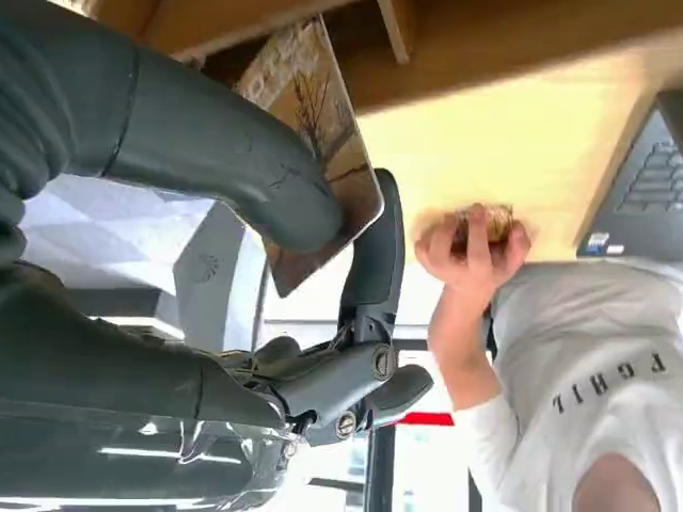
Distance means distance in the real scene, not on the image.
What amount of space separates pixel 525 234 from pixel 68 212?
2.372m

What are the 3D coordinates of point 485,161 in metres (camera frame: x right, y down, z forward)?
(0.124, -0.081, 0.396)

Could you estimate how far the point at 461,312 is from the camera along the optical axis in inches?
23.92

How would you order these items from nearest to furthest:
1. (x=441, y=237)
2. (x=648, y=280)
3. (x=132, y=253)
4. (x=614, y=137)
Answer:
(x=614, y=137) → (x=441, y=237) → (x=648, y=280) → (x=132, y=253)

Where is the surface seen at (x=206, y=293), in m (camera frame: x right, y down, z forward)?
(-0.376, 0.106, 1.292)

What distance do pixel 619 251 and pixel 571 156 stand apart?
189 millimetres

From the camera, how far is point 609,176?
399 mm

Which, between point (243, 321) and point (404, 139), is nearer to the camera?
point (404, 139)

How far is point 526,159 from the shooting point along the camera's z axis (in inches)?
15.31

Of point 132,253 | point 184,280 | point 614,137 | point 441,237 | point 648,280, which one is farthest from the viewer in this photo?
point 132,253

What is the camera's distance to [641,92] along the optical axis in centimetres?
30.9

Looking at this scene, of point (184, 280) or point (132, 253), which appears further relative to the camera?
point (132, 253)

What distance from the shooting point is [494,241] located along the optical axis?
0.526 metres

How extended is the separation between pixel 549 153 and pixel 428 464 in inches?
131.78

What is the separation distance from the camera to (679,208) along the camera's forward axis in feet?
1.375

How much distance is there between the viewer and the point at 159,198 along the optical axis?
6.751 feet

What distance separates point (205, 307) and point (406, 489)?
8.603ft

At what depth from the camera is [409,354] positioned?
11.752ft

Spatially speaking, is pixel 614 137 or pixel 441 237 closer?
pixel 614 137

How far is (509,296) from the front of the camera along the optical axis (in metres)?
0.964

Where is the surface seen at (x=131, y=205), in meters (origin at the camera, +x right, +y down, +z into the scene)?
(-0.968, -0.234, 2.138)

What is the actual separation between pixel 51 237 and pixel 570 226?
9.168ft

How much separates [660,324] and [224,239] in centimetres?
108.3
